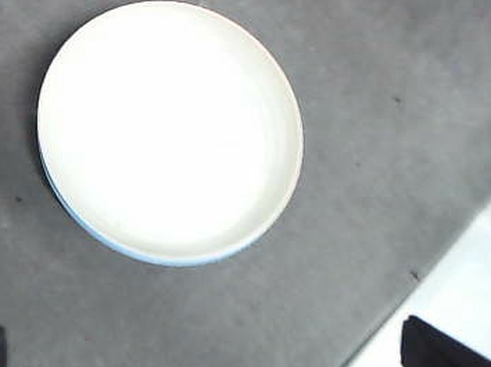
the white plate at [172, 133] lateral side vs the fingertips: Left
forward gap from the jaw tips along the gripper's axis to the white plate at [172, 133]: 37 cm
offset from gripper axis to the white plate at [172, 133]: Left 3 cm, down 6 cm
